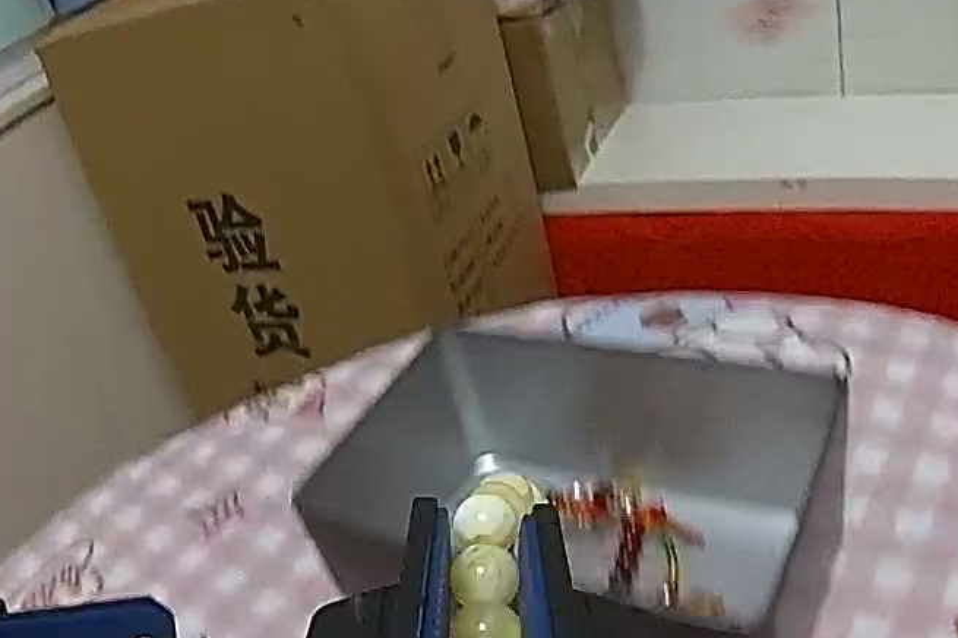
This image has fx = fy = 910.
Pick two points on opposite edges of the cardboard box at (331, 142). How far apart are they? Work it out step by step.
Actual size ≈ 52.4 cm
Edge pixels: (107, 221), (509, 81)
Size in pixels = √((509 − 107)² + (221 − 81)²) = 426 px
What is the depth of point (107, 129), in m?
0.978
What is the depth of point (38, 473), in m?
1.024
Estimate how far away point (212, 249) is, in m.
1.026
